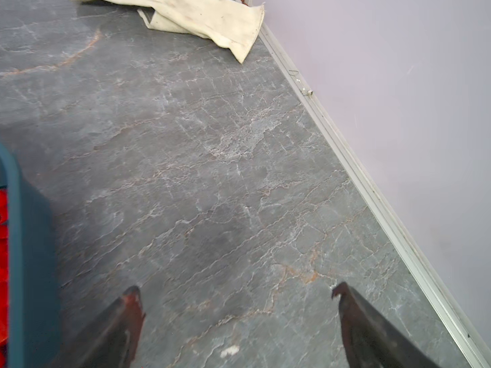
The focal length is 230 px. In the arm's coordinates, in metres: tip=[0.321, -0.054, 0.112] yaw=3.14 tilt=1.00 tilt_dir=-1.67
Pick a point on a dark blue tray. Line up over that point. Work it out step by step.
Dark blue tray: at (16, 221)
Spot straight below the gripper: (220, 308)
Gap right in the image ≈ -0.118 m
Gap up in the image ≈ 0.035 m
Image right, in the arm's axes = (cos(yaw), sin(yaw)) = (cos(3.14), sin(3.14)) = (-1.000, 0.002)
Image up, in the arm's axes = (-sin(yaw), cos(yaw)) = (-0.002, -1.000)
Move = gap right * image right + gap up * image up = -0.118 * (-1.000, 0.002) + 0.035 * (-0.002, -1.000) = (0.118, -0.035) m
Goal = tip + move = (0.321, -0.054) + (0.118, -0.035) = (0.439, -0.089) m
Length of the move = sqrt(0.118^2 + (-0.035)^2) = 0.123 m
Lined up before moving (within 0.02 m)? 0.123 >= 0.02, so no
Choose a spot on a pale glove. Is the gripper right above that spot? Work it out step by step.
Pale glove: at (193, 12)
Spot straight below the gripper: (220, 308)
Gap right in the image ≈ -0.058 m
Gap up in the image ≈ 0.328 m
Image right, in the arm's axes = (cos(yaw), sin(yaw)) = (cos(3.14), sin(3.14)) = (-1.000, 0.002)
Image up, in the arm's axes = (-sin(yaw), cos(yaw)) = (-0.002, -1.000)
Move = gap right * image right + gap up * image up = -0.058 * (-1.000, 0.002) + 0.328 * (-0.002, -1.000) = (0.057, -0.328) m
Goal = tip + move = (0.321, -0.054) + (0.057, -0.328) = (0.378, -0.382) m
Length of the move = sqrt(0.057^2 + (-0.328)^2) = 0.333 m
Lined up (within 0.02 m)? 0.333 >= 0.02, so no
